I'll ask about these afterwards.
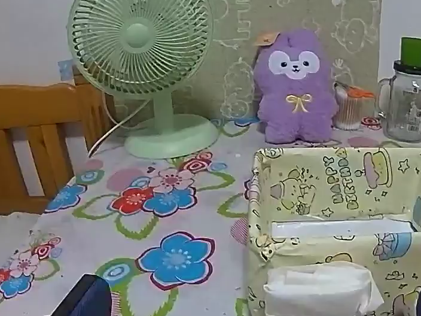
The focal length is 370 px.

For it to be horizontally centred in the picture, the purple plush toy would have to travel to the left.
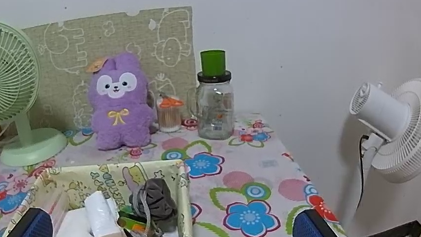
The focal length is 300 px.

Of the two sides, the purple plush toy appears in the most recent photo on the left.
